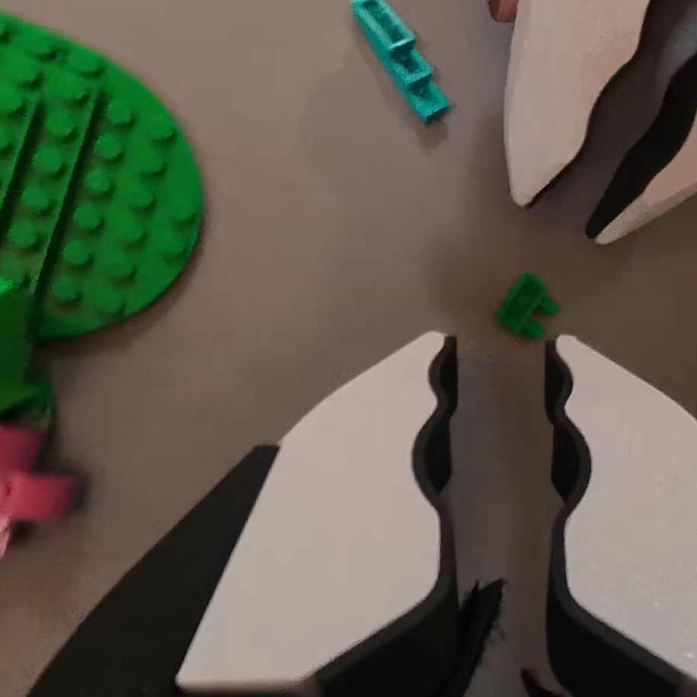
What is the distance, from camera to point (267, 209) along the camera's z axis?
0.519ft

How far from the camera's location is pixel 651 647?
58 millimetres

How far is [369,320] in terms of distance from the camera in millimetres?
159

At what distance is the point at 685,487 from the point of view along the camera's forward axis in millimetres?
77

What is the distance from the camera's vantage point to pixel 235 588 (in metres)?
0.076

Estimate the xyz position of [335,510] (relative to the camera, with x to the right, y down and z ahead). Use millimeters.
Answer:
(-1, 22, 85)

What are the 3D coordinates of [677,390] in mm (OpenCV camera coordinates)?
(103, 13, 174)

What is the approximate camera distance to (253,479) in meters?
0.093

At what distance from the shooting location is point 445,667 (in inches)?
2.90

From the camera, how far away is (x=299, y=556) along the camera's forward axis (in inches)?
3.09

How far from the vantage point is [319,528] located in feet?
0.270
